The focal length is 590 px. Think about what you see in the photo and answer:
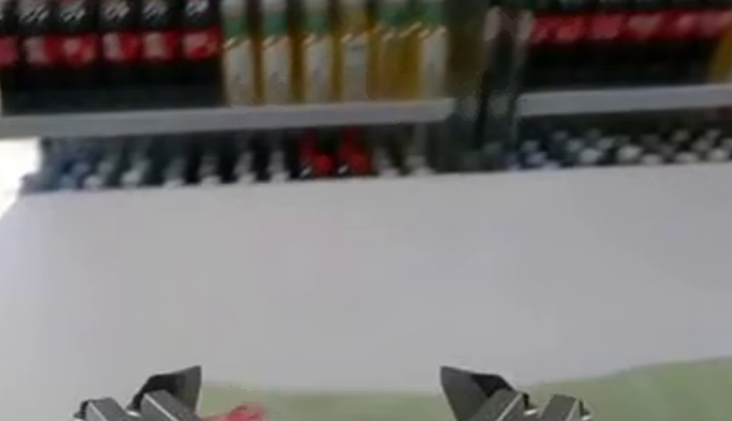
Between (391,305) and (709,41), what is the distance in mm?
1098

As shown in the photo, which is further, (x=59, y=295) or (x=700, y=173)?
(x=700, y=173)

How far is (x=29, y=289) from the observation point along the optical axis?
0.42 meters

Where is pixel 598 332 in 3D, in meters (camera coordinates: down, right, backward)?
(0.083, 0.155, -0.417)

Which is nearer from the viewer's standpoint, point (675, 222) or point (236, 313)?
point (236, 313)

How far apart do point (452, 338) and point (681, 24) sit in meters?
1.05

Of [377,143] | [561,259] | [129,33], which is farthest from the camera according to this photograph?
[377,143]

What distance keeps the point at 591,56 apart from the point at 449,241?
83.8 cm

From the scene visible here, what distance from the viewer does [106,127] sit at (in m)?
1.05

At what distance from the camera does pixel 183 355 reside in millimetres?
368

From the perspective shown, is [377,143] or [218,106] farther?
[377,143]

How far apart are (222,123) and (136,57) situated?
0.632 ft

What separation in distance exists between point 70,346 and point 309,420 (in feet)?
0.56

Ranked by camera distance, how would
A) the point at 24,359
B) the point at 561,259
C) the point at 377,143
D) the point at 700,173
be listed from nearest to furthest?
the point at 24,359
the point at 561,259
the point at 700,173
the point at 377,143

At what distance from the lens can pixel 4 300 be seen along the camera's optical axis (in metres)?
0.41

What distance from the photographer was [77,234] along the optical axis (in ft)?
1.65

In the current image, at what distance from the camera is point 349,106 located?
1.12 m

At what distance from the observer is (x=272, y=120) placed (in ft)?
3.59

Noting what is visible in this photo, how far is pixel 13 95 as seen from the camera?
1024 millimetres

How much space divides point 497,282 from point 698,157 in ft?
3.52

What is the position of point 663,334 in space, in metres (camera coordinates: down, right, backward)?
(0.083, 0.197, -0.418)

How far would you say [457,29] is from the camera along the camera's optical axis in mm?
1121

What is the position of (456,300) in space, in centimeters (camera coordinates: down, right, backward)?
(6.6, 6.4, -44.2)
